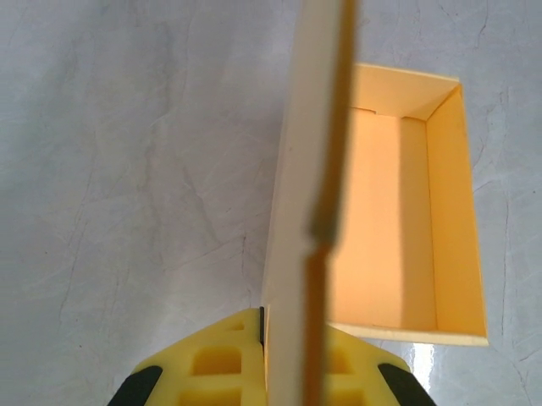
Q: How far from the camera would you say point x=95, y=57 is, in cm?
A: 27.0 cm, roughly.
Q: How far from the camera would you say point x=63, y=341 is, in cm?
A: It's about 20.6 cm away.
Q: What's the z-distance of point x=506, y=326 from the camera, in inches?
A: The camera is 8.8 in from point x=506, y=326.
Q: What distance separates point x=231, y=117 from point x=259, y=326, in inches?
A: It's about 8.2 in.
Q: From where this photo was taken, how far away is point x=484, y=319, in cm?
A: Roughly 15.7 cm.
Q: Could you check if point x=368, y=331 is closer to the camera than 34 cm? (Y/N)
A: Y
